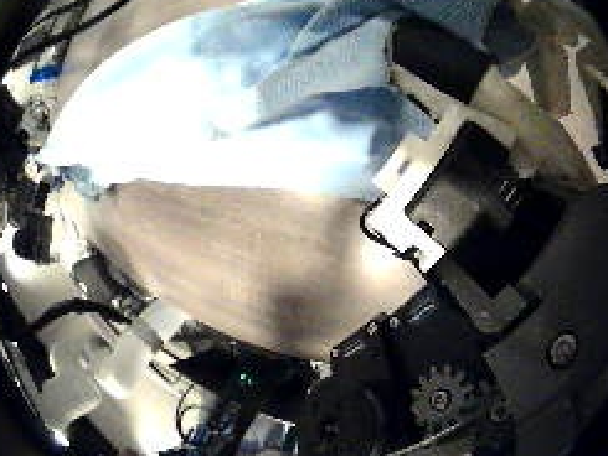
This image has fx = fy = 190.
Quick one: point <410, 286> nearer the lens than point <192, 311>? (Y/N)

Y

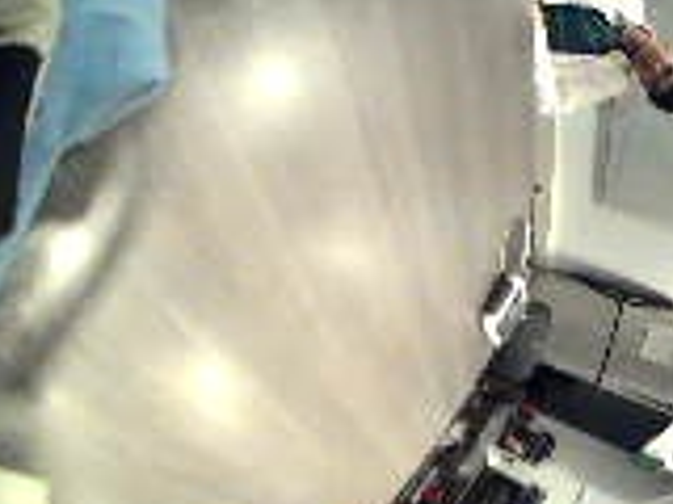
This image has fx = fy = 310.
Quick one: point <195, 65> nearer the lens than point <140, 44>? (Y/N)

N

